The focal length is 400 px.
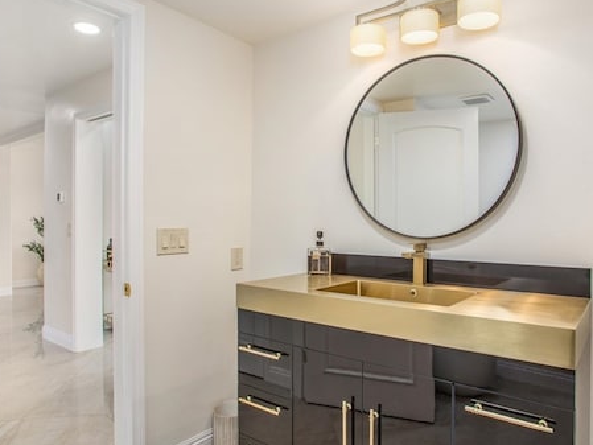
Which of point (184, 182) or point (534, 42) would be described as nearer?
point (534, 42)

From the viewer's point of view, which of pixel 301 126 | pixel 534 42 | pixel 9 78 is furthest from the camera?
pixel 9 78

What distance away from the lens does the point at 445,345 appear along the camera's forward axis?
1.11 meters

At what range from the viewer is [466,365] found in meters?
1.08

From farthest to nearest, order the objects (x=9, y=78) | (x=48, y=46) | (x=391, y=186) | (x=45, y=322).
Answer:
(x=45, y=322), (x=9, y=78), (x=48, y=46), (x=391, y=186)

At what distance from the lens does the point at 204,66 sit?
7.04 ft

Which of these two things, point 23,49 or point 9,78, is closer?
point 23,49

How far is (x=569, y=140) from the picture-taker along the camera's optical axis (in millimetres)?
1370

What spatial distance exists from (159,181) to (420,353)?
141 centimetres

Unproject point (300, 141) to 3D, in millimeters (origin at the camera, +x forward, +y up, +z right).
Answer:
(2167, 432, 28)

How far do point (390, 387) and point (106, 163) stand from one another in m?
3.72

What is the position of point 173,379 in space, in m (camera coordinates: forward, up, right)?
(2.02, -0.77, -0.59)

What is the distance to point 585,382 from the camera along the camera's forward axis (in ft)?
3.91

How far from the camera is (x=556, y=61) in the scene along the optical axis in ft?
4.57

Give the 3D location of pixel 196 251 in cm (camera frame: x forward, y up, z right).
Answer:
(212, -15, -51)

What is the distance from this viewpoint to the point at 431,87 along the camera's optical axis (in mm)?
1697

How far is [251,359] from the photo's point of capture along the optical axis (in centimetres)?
163

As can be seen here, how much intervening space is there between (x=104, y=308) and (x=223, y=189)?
3154 millimetres

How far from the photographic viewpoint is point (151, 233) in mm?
1927

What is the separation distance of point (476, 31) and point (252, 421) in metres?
1.82

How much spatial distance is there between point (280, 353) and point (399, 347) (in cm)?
50

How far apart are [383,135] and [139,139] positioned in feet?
3.65

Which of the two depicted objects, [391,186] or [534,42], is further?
[391,186]
